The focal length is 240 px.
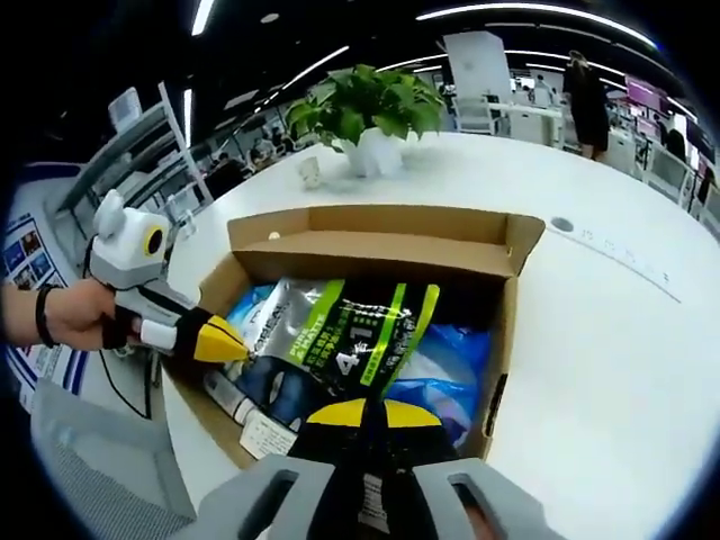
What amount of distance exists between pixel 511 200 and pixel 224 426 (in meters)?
0.48

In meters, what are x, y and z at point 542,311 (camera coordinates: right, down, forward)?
(0.169, 0.021, 0.190)

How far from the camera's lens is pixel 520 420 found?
5.26 inches

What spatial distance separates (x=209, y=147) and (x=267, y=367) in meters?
6.65

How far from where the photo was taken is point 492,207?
1.098ft

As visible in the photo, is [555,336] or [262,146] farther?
[262,146]

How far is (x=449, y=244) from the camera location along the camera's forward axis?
237 mm

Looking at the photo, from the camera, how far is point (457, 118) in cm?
231.8

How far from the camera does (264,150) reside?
464.9cm

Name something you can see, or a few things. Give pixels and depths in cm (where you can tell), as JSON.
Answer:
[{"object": "round white table", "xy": [596, 338]}, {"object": "small white carton", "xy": [268, 438], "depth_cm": 11.0}, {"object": "open brown shoe box", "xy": [371, 254], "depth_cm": 17.2}, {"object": "soft silver pouch", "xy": [338, 327], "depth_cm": 15.7}, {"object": "small white cup", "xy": [308, 172], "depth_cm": 59.0}, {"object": "potted plant", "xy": [366, 113], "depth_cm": 40.2}]

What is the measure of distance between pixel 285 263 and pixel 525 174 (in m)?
0.52

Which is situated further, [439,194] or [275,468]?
[439,194]

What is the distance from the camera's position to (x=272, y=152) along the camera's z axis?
4.71 metres

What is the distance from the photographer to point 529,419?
131 millimetres

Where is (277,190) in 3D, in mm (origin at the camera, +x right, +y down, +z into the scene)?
(-330, -349, 742)

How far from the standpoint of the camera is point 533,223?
12.0 cm

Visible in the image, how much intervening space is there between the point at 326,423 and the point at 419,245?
0.19 meters

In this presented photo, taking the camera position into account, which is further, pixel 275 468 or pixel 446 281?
pixel 446 281
